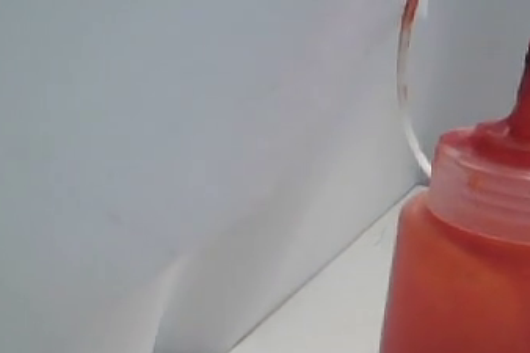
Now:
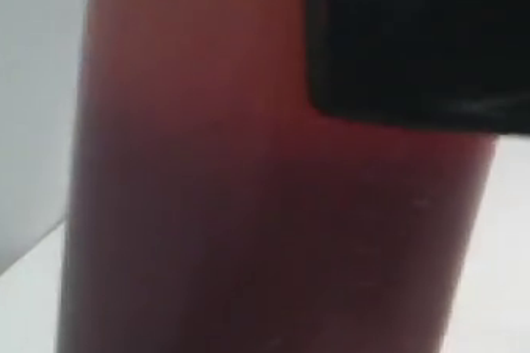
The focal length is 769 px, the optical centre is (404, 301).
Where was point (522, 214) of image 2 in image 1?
out of view
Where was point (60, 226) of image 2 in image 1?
[242, 339]
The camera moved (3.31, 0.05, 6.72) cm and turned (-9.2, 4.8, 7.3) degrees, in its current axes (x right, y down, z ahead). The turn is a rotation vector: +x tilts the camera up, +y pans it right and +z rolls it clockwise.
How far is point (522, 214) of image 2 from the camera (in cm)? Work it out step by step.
Same point in image 1: out of view, so can't triangulate
Depth by eye ≈ 41.9 cm
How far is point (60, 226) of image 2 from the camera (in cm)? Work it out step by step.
Same point in image 1: (242, 339)
Lens distortion: small
Without the rotation = (242, 339) rotated by (9.2, -4.8, -7.3) degrees = (171, 240)
Shift in x = 171 - 60 = 111 px
Pixels from centre = 171 - 404 = -233 px
Depth = (focal length * move right - pixels from centre * move ahead) / shift = (769 * 3.31 - (-233) * 6.72) / 111 = (2545.39 - (-1565.76)) / 111 = 4111.15 / 111 = 37.0 cm
